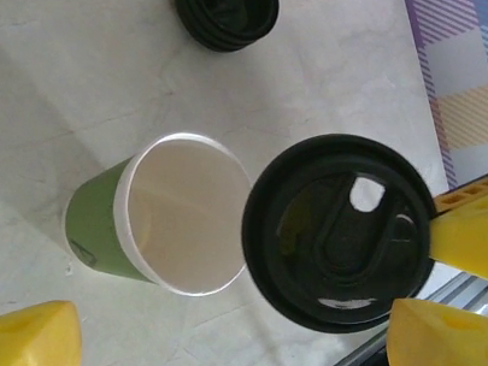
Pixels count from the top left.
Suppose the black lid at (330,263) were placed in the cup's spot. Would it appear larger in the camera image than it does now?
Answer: no
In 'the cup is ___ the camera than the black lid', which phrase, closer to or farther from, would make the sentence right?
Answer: farther from
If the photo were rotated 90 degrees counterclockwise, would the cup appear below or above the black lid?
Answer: below
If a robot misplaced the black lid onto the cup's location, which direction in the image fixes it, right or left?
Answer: right
